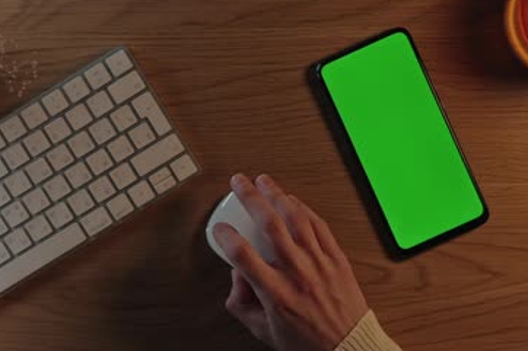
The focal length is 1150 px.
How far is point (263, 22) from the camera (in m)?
0.895
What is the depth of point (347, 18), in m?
0.894
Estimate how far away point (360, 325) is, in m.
0.868
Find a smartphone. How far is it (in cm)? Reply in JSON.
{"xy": [398, 140], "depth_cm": 88.4}
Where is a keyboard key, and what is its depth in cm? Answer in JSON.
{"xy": [29, 262], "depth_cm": 87.1}
